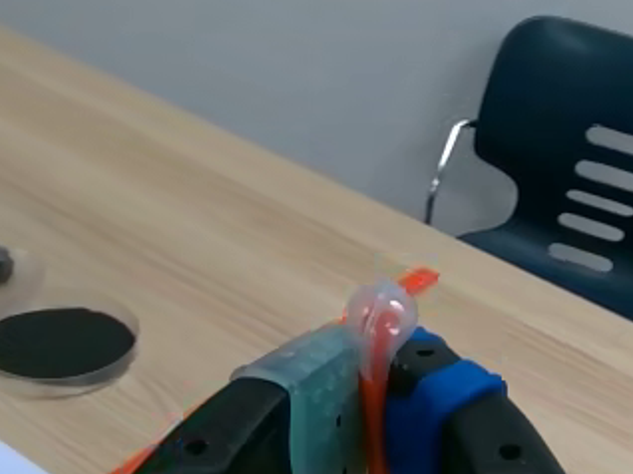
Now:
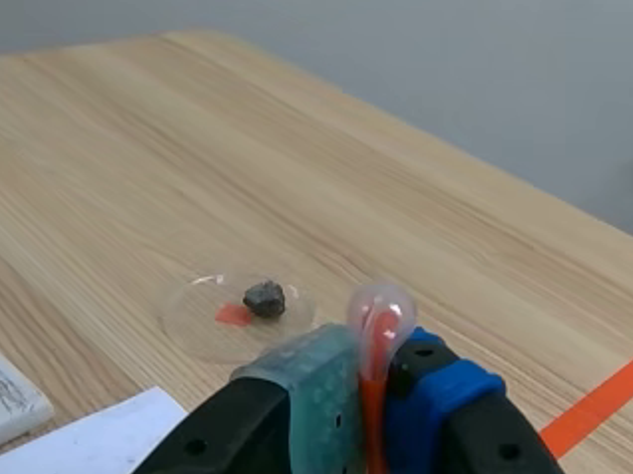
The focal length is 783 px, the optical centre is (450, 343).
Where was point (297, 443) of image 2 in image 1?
on the gripper
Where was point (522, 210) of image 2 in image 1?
[269, 178]
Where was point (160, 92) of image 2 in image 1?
out of view
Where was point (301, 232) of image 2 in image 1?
[37, 201]
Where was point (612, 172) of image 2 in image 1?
[390, 154]
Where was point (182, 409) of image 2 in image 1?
out of view
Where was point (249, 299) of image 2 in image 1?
out of view
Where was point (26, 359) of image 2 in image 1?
out of view
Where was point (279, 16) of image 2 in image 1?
out of view
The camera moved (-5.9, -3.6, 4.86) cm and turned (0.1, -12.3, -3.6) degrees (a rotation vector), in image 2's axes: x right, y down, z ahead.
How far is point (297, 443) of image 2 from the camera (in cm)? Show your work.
Match in image 1: it moves with the camera, so can't triangulate
Estimated depth ≈ 10.3 cm
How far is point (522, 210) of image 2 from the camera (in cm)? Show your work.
Match in image 1: (269, 178)
Lens distortion: small
Without the rotation = (269, 178) rotated by (-0.1, 12.3, 3.6) degrees = (450, 178)
Disparity in x = 450 - 522 = -72 px
Pixels from centre = 450 - 450 = 0 px
Depth = (focal length * move right - pixels from centre * move ahead) / disparity = (783 * (-5.9) - 0 * 4.86) / (-72) = (-4619.7 - 0) / (-72) = -4619.7 / (-72) = 64.2 cm
